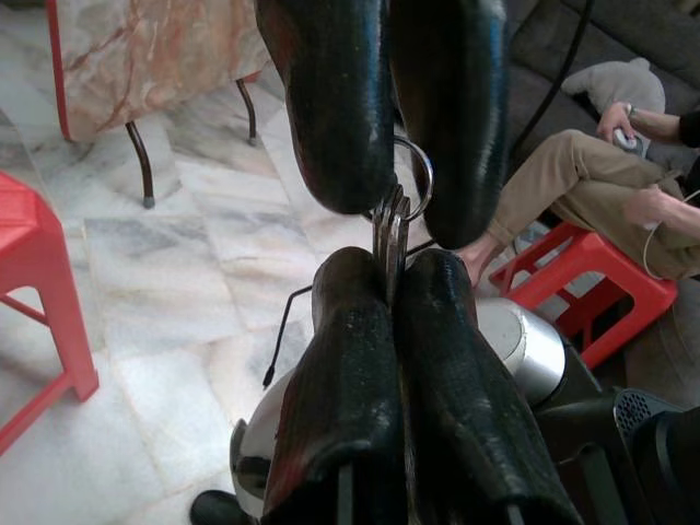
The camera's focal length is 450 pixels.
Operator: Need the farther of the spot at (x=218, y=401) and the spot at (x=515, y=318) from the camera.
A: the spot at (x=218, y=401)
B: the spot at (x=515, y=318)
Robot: A: the spot at (x=218, y=401)
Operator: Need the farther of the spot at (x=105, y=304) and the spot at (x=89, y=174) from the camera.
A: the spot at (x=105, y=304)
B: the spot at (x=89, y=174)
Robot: B: the spot at (x=89, y=174)
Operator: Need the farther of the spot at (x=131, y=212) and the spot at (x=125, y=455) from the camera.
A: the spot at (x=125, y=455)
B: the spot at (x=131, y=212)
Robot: B: the spot at (x=131, y=212)
